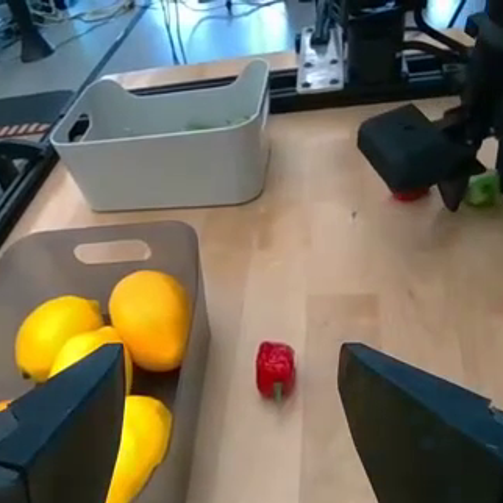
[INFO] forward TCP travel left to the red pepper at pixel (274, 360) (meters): 0.176
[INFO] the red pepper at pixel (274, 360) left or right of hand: right
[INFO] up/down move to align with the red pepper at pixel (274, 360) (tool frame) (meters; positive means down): 0.090
